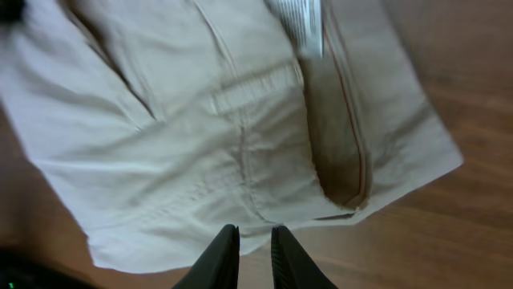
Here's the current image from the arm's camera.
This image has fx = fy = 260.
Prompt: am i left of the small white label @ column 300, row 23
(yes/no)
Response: Yes.

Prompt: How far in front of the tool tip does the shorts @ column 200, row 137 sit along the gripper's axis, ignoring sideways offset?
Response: 12.8 centimetres.

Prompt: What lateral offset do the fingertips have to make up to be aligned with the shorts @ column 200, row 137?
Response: 4.5 centimetres to the left.

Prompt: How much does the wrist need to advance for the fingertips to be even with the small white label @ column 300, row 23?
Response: 11.4 centimetres.

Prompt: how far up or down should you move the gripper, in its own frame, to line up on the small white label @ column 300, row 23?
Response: 7.2 centimetres up.

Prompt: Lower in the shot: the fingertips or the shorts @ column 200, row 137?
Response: The fingertips.

